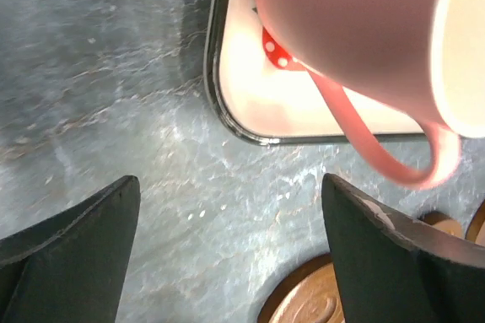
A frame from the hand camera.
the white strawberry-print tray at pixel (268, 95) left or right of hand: right
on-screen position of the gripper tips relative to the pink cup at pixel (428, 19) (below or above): below
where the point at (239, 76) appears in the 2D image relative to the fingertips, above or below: above
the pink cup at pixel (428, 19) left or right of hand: right
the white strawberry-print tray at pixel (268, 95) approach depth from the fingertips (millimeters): 62
